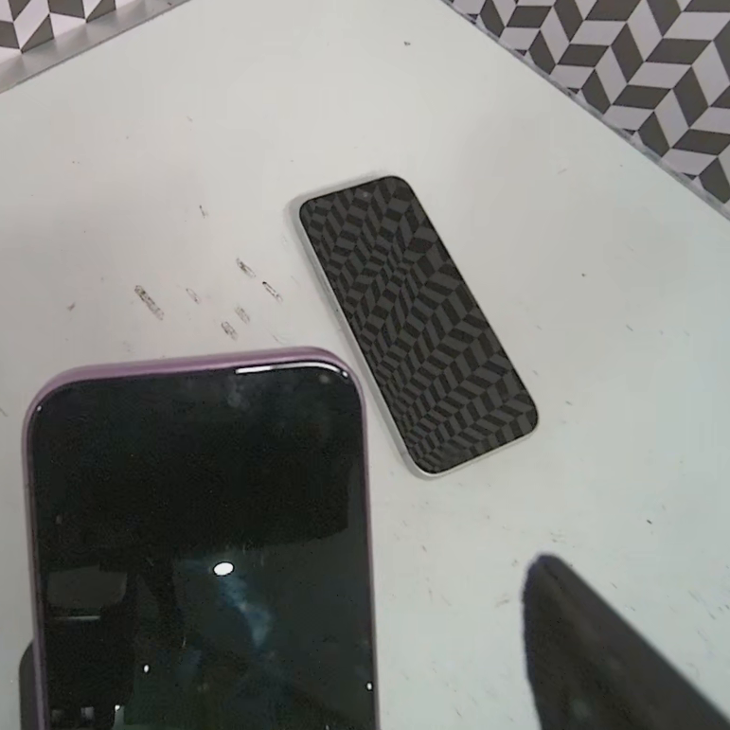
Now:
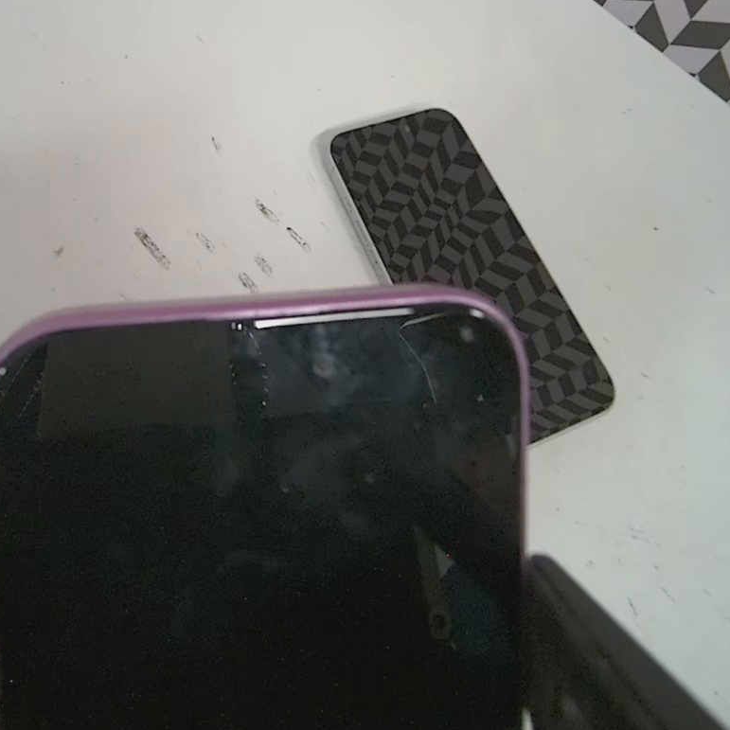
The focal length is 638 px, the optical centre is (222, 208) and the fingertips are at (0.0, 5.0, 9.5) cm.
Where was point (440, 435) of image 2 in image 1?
[333, 464]
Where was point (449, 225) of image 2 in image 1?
[399, 276]
